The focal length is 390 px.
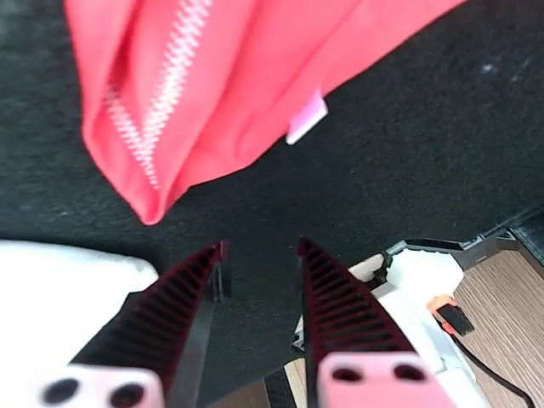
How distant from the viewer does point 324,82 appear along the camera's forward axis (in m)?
0.13

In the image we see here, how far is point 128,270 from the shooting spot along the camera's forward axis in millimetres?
174

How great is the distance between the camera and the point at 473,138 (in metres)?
0.18

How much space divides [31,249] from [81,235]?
0.72 inches

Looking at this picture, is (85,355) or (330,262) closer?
(85,355)

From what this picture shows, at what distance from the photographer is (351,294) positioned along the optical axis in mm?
104

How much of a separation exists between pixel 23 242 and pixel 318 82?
0.13 meters

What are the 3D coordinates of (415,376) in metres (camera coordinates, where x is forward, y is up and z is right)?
(0.077, -0.036, 0.031)

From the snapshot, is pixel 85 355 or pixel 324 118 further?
pixel 324 118

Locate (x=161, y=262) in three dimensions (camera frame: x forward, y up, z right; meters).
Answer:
(0.184, -0.031, -0.048)

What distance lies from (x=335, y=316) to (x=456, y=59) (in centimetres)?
11.1

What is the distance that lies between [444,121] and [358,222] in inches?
2.66

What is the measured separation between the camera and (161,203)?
14.5cm

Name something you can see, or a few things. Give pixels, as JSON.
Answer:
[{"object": "red shirt", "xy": [213, 68]}]

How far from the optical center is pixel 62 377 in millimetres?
74

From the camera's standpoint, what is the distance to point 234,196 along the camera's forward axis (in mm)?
167

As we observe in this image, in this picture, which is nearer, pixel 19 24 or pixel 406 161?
pixel 19 24

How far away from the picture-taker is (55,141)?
126mm
